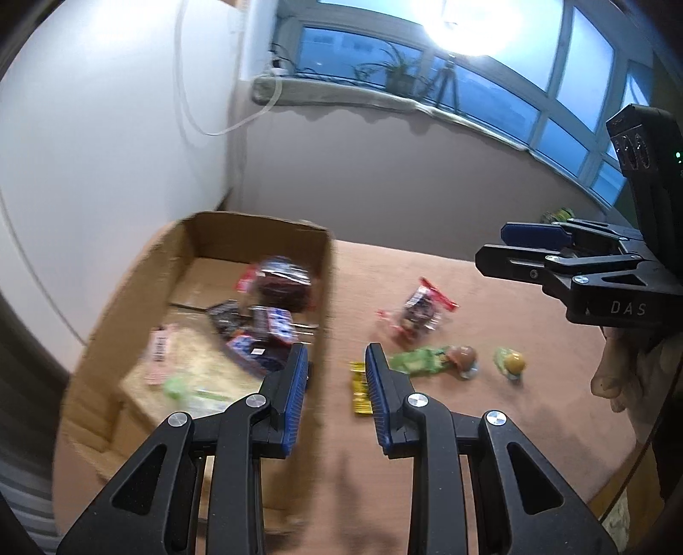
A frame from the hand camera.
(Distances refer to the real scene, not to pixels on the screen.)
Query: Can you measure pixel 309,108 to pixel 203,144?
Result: 28.7 centimeters.
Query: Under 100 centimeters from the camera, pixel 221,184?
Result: Yes.
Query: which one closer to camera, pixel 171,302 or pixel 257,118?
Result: Pixel 171,302.
